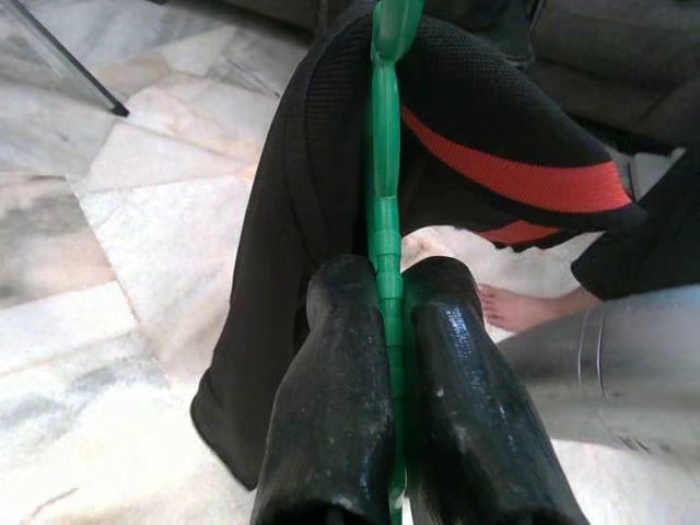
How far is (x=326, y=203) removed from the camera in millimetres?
116

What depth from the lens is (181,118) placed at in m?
1.046

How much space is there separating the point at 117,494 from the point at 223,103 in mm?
877

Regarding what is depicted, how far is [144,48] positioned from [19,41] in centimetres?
29.3

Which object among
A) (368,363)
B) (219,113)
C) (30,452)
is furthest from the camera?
(219,113)

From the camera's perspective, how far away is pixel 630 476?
79.0 cm

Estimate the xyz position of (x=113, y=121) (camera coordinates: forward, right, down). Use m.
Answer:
(1.002, -0.547, -0.327)

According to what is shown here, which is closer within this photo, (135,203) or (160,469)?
(160,469)

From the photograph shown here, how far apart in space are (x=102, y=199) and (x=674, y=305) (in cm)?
95.3

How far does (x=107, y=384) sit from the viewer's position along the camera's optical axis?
27.55 inches

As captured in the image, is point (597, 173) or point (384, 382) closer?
point (384, 382)

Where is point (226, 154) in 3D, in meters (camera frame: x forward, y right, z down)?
(1.009, -0.285, -0.251)

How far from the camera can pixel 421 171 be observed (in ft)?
0.459

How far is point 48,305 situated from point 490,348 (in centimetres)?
87.6

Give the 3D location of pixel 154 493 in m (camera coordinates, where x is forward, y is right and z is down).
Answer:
(0.635, -0.286, 0.337)

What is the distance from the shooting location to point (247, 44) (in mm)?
1248

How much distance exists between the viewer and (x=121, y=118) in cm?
101.3

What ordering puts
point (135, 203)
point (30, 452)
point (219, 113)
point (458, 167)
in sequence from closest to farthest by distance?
point (458, 167) < point (30, 452) < point (135, 203) < point (219, 113)

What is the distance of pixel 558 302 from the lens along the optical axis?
0.881 metres

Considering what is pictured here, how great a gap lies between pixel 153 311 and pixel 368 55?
776 mm

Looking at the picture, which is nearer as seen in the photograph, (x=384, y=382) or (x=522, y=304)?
(x=384, y=382)

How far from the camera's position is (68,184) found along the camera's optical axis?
0.892m

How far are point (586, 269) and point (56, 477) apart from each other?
0.904 m
